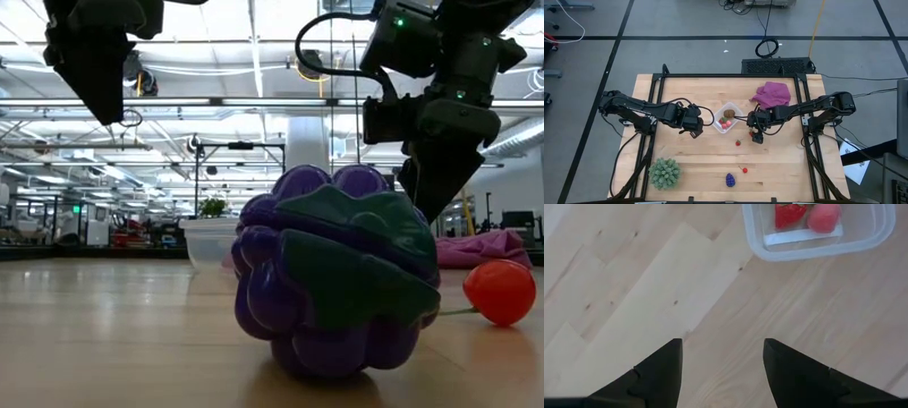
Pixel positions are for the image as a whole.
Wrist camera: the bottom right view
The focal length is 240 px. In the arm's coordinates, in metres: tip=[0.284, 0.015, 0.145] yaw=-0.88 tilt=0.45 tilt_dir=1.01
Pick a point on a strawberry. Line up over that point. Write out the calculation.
Strawberry: at (786, 212)
Where the gripper would land: (734, 337)
Error right in the image: about 0.055 m
Error up in the image: about 0.126 m
Image right, in the arm's axes = (cos(yaw), sin(yaw)) = (cos(-0.88), sin(-0.88)) = (0.637, -0.771)
Image up, in the arm's axes = (-sin(yaw), cos(yaw)) = (0.771, 0.637)
Move = error right * image right + error up * image up = 0.055 * (0.637, -0.771) + 0.126 * (0.771, 0.637) = (0.132, 0.038) m
Target = tip + move = (0.284, 0.015) + (0.132, 0.038) = (0.416, 0.053) m
Length of the move = sqrt(0.132^2 + 0.038^2) = 0.137 m
Lined up to begin with (within 0.02 m)? 0.137 >= 0.02, so no
